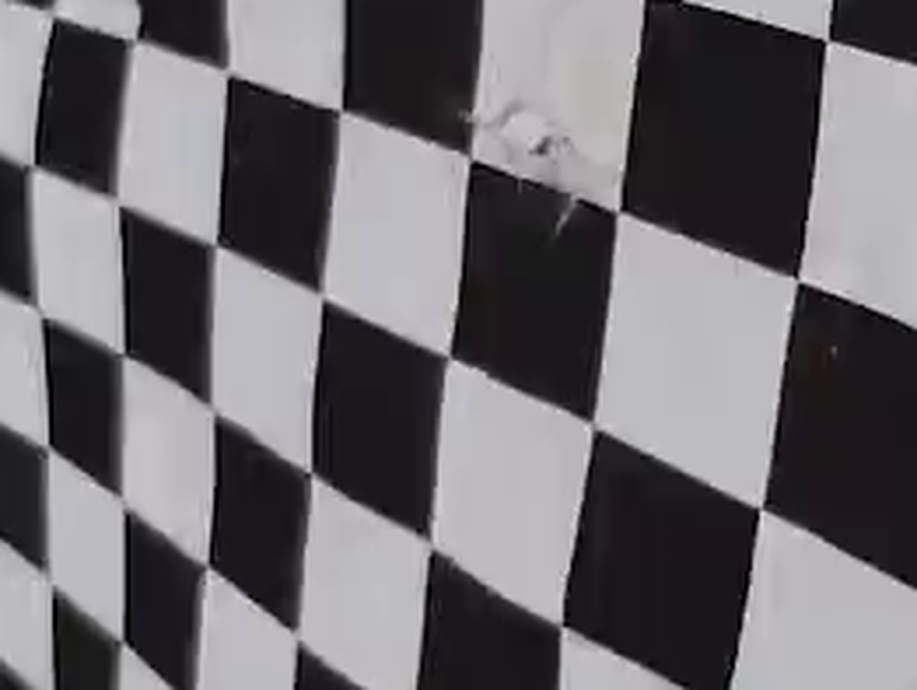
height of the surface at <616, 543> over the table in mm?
0
